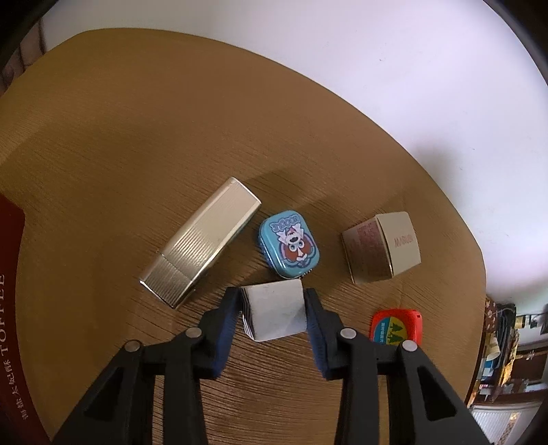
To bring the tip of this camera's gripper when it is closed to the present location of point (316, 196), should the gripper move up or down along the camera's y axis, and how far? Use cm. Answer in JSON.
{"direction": "up", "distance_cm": 6.6}

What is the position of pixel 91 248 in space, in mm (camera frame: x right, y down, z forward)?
(-115, 9, 99)

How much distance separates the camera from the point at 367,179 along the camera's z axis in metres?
0.20

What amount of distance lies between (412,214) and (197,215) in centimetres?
24.8

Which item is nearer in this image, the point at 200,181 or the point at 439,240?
the point at 200,181

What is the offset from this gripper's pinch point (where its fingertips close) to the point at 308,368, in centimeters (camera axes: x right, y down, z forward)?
(2.9, 6.6, 0.3)

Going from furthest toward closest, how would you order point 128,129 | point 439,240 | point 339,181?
1. point 439,240
2. point 339,181
3. point 128,129

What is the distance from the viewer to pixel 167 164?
0.430ft

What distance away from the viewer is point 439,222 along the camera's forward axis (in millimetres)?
259

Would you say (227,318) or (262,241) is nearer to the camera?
(227,318)

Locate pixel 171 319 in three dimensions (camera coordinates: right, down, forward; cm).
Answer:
(-5.9, 5.1, 10.9)

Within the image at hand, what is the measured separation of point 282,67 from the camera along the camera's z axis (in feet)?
0.68

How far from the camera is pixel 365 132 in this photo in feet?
0.74

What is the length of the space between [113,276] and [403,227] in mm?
198

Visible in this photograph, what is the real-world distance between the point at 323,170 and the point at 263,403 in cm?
19.7

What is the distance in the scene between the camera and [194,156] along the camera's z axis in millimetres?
140

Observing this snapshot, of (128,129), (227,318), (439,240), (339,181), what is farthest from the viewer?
(439,240)

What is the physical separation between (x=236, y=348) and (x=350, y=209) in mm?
148

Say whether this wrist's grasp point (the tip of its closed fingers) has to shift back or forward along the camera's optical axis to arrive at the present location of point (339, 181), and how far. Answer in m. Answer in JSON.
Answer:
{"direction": "forward", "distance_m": 0.053}

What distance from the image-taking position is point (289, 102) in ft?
0.62

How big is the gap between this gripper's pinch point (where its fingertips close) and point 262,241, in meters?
0.03

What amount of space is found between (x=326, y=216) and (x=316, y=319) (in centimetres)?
9.9

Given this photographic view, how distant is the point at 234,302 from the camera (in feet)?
0.33

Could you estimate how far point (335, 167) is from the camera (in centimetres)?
18.6

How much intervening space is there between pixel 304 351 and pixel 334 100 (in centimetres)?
27.6

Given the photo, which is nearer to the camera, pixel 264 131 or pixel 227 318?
pixel 227 318

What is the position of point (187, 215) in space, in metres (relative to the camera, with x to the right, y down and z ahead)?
(-0.053, -0.012, 0.128)
